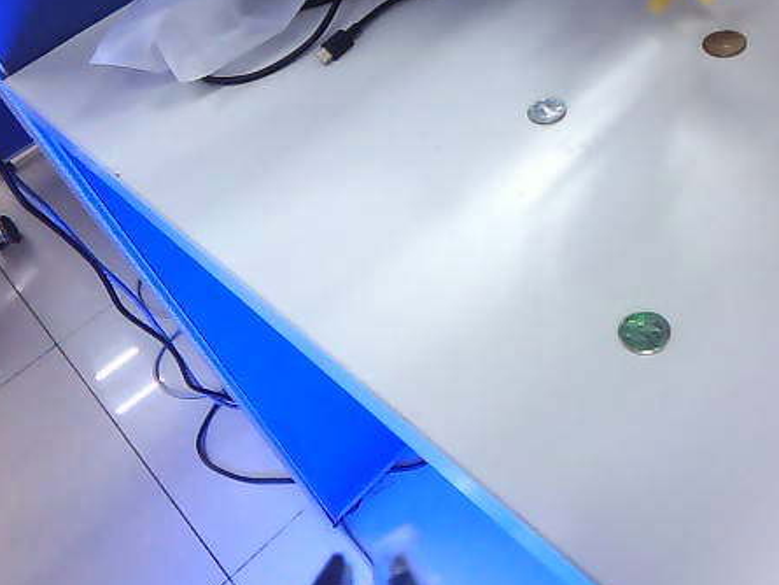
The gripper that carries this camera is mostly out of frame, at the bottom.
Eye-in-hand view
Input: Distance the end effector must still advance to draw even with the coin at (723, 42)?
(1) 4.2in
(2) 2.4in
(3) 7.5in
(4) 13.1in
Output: 4
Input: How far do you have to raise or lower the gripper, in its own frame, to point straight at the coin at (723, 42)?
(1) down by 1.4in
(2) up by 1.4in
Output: 1
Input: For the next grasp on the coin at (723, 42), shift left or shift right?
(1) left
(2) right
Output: 2
